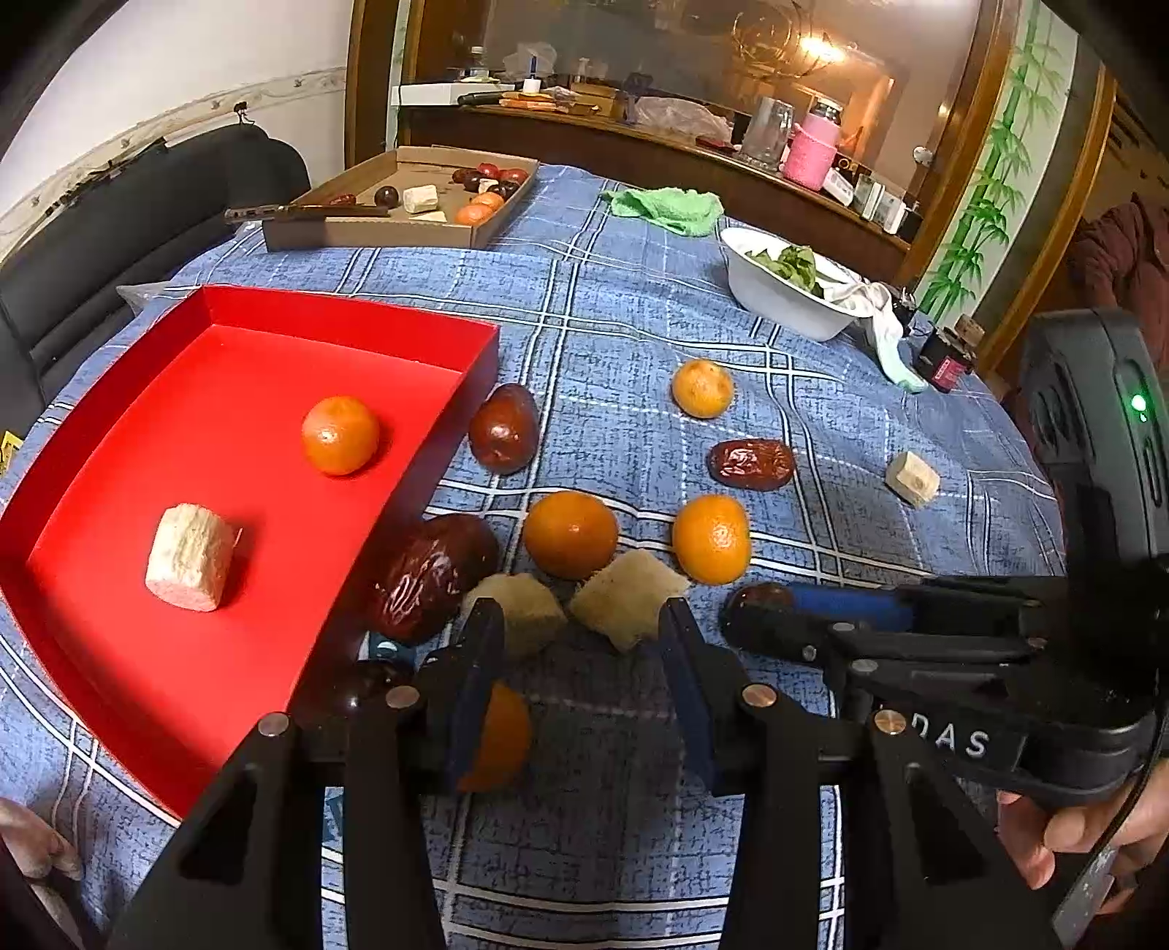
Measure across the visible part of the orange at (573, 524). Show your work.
True size ~ 3.0 cm
Edges: (556, 576), (584, 493)
Size in pixels = sqrt((584 - 556)**2 + (576 - 493)**2) = 88 px
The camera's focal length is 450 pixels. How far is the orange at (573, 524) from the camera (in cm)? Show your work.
Distance from the camera = focal length * true size / size in pixels = 450 * 3.0 / 88 = 15.3 cm
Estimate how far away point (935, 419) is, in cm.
31.8
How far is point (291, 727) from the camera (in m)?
0.06
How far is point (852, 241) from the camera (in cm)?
61.7
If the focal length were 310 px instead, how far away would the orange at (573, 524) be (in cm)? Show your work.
Distance from the camera = focal length * true size / size in pixels = 310 * 3.0 / 88 = 10.6 cm
